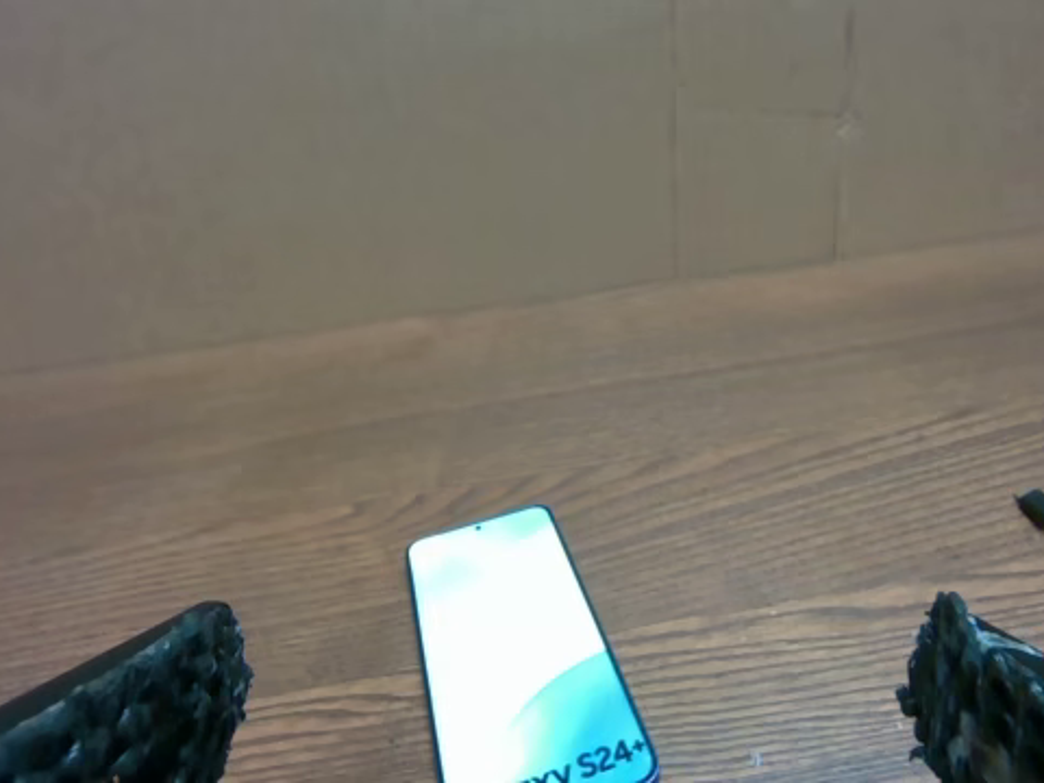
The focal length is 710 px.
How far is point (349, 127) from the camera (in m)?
0.539
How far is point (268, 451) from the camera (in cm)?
45.2
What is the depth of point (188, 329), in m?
0.598
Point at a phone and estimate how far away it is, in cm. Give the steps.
Pixel: (533, 714)
Edge pixels: (425, 669), (606, 642)
Size in pixels = √((606 − 425)² + (669 − 642)²) = 183 px
Physical size ≈ 7.4 cm
Depth = focal length × physical size ÷ size in pixels = 710 × 7.4 ÷ 183 = 28.7 cm
